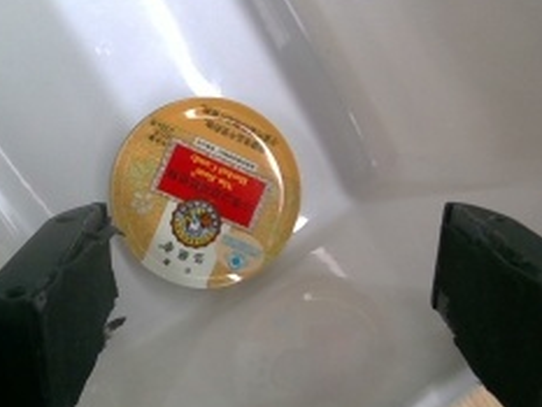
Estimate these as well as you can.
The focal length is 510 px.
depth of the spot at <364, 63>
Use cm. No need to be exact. roughly 21cm
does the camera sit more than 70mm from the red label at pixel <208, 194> yes
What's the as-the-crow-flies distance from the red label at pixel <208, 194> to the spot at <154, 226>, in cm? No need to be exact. roughly 2cm
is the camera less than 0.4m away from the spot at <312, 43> yes
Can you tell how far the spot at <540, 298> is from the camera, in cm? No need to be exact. roughly 7cm
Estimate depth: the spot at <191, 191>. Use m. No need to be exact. roughly 0.18m
